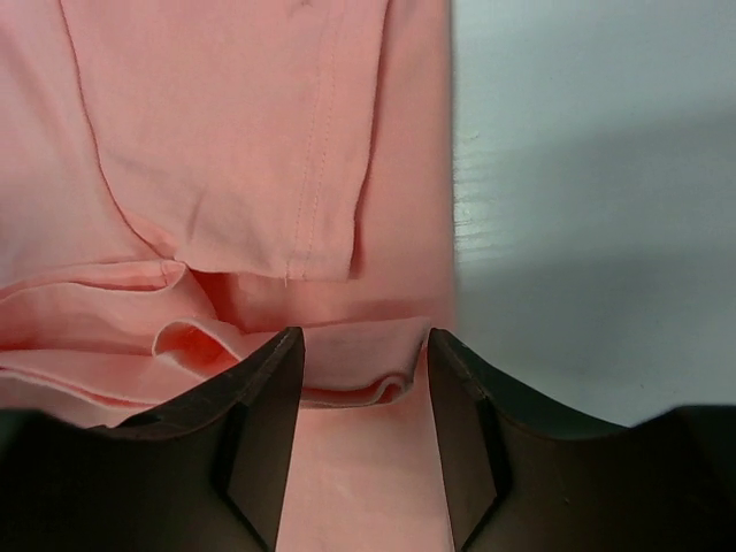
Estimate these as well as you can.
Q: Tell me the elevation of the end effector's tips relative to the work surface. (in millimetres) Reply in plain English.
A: I'd estimate 32 mm.
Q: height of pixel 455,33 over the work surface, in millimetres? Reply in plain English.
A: It's 0 mm up.
